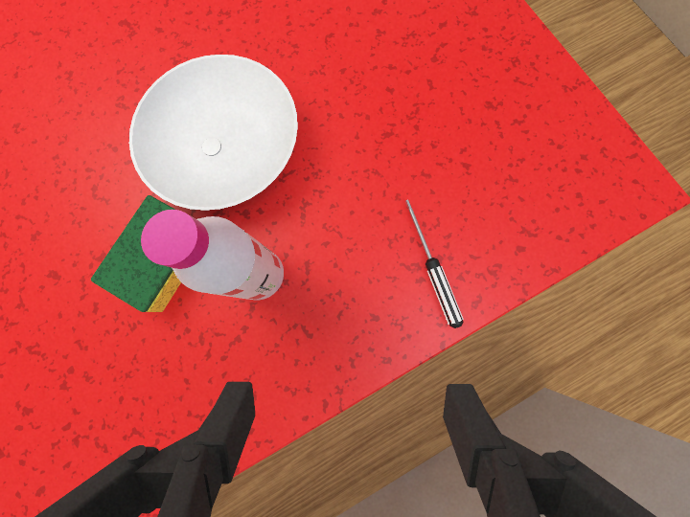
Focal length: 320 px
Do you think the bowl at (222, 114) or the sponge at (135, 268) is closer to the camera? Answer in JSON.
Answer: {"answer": "sponge"}
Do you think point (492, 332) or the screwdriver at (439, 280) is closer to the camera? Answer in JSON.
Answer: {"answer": "screwdriver at (439, 280)"}
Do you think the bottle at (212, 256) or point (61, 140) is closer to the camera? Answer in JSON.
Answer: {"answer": "bottle at (212, 256)"}
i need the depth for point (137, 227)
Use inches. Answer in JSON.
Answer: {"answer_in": 11.6}
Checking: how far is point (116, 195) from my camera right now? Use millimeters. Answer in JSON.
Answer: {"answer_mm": 333}
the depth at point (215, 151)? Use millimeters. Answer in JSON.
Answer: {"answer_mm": 331}
